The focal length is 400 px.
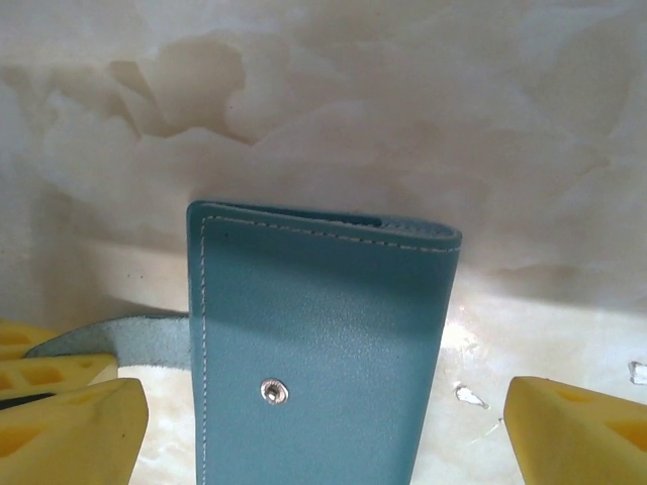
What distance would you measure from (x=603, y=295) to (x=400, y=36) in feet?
0.300

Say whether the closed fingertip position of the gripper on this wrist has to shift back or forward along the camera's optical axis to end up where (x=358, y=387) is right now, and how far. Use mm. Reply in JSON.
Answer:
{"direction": "forward", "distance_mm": 19}

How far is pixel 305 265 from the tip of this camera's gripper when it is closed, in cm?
3.2

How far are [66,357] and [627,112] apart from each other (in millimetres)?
175

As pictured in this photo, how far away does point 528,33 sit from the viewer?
0.095 m

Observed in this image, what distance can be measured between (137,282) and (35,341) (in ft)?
0.126

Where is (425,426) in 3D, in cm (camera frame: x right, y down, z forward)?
(3.5, 6.2, 13.7)

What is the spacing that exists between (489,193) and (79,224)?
0.128 m

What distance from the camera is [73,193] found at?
127mm

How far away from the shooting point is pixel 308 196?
116mm

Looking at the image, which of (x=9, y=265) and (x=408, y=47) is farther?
(x=9, y=265)

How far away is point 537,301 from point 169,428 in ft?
0.460

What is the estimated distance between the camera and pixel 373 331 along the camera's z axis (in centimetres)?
10.5

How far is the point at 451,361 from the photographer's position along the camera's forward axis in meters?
0.127

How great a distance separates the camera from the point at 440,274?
96 mm

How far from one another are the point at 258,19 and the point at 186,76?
2.5cm

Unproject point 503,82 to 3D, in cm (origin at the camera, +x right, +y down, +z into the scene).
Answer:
(4.5, -4.1, 9.9)

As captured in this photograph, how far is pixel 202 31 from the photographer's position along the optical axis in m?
0.106

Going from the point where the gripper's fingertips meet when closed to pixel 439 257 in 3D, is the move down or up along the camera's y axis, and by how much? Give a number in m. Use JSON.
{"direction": "up", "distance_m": 0.033}

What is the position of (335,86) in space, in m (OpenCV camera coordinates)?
(0.003, -0.043, 0.105)

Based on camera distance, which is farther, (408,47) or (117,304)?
(117,304)

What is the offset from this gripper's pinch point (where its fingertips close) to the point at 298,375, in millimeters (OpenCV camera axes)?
(-8, 2, 22)

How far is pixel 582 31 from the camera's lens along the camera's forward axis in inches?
3.68

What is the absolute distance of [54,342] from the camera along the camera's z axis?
0.130 m
